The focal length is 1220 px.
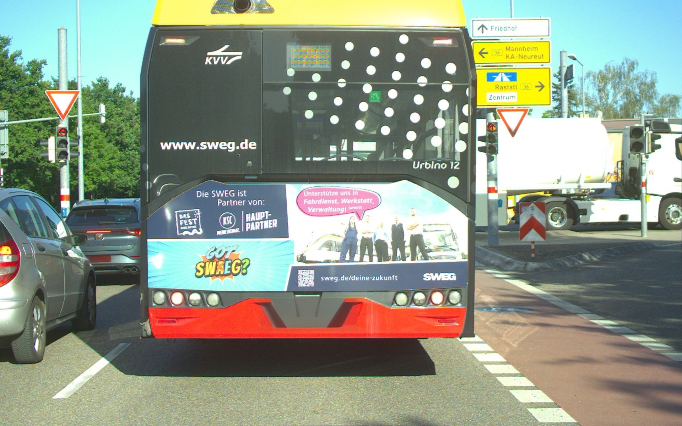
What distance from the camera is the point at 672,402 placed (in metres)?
8.98

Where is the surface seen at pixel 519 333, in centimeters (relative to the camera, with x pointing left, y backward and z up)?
(-195, -1311, -133)

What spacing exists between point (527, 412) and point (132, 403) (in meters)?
2.80

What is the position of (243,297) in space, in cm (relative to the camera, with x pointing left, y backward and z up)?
(71, -908, -66)

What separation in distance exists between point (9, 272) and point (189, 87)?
2.69 metres

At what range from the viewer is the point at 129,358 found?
1109 cm

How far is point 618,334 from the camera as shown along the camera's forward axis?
12967 millimetres

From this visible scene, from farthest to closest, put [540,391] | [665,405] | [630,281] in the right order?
1. [630,281]
2. [540,391]
3. [665,405]

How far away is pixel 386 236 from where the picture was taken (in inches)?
357

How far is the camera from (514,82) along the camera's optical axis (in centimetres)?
3065

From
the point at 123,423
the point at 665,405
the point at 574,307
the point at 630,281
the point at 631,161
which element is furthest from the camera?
the point at 631,161

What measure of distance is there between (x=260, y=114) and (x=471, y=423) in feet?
8.94

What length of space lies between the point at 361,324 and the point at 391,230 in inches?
29.0

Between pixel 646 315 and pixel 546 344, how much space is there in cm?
343

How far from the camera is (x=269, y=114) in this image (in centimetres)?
903

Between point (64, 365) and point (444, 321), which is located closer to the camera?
point (444, 321)

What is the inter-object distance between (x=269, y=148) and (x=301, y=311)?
1.23 metres

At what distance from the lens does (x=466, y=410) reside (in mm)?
8453

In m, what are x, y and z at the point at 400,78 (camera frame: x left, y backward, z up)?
(-0.45, -8.93, 0.95)

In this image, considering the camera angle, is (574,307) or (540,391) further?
(574,307)

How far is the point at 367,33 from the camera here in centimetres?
902

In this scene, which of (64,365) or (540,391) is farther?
(64,365)

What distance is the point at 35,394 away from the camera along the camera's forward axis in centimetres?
925
